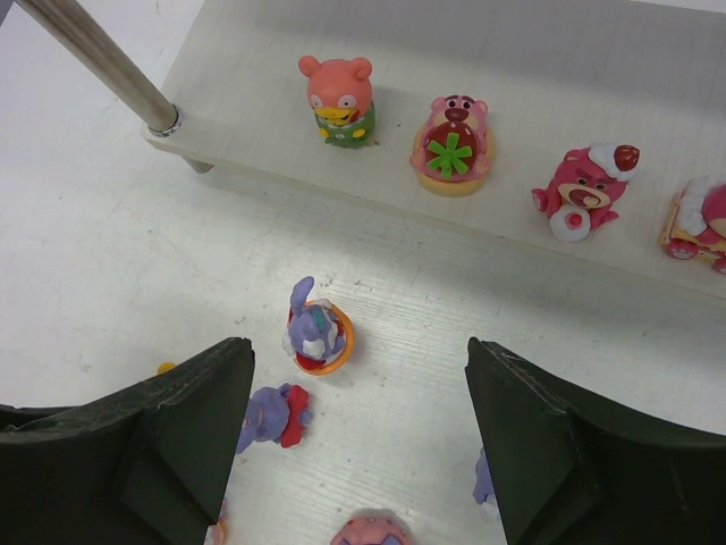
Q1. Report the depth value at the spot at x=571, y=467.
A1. about 74 mm

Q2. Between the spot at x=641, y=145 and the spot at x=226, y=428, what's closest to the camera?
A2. the spot at x=226, y=428

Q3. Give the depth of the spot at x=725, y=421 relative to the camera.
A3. about 289 mm

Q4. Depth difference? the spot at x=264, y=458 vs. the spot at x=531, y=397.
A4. about 242 mm

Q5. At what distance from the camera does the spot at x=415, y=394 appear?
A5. about 327 mm

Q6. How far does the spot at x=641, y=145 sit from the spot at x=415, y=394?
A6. about 224 mm

